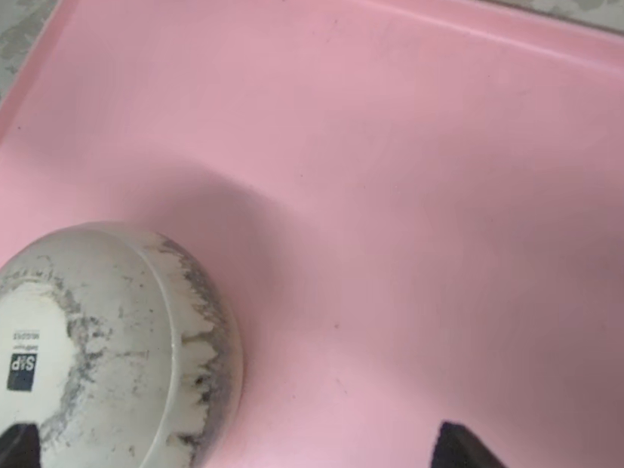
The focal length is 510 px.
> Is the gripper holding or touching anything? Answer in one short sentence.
The gripper doesn't appear to be holding anything.
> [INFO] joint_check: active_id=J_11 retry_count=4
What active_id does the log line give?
J_11
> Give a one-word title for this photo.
Worn
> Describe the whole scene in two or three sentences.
A scuffed, pale grey-white rounded object, which looks like an upside-down bowl, sits at the left on a pink tray. It has a small dark label on its base and worn, dark patches around its side. The rest of the tray in view is mostly empty, and dark gripper tips show at the bottom edge.
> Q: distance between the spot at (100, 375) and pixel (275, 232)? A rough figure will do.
11 cm.
